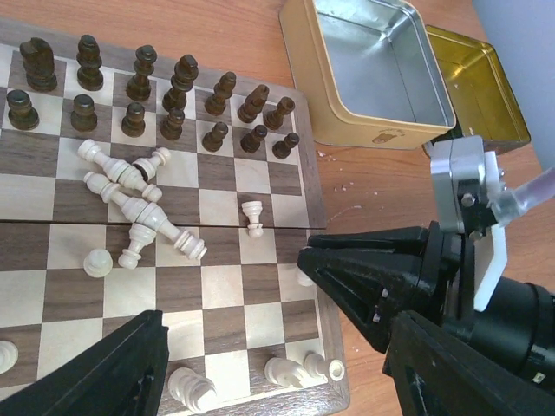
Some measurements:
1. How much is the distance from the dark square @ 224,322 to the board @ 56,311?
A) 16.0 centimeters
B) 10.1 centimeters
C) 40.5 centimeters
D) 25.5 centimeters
B)
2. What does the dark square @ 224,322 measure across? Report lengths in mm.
29 millimeters.
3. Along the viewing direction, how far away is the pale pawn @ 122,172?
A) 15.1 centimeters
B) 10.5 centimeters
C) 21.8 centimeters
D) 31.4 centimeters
C)
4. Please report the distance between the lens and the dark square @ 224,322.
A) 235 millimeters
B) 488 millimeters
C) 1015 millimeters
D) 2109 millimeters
A)
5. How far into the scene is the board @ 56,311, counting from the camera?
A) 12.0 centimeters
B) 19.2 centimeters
B)
